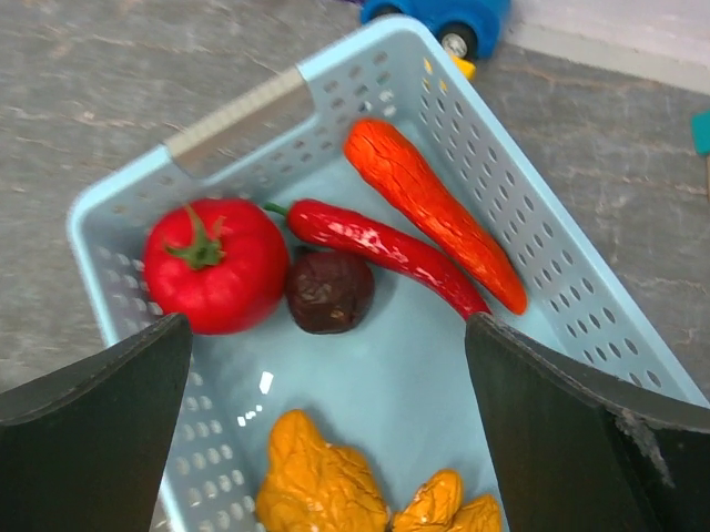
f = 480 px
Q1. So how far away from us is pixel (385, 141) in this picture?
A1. Approximately 27.5 cm.

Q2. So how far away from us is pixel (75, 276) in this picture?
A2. Approximately 32.8 cm.

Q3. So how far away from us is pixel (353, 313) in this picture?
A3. Approximately 26.1 cm.

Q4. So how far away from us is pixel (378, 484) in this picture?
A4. Approximately 26.4 cm.

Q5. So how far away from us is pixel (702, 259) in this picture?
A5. Approximately 27.5 cm.

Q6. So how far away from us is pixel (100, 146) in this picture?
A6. Approximately 35.3 cm.

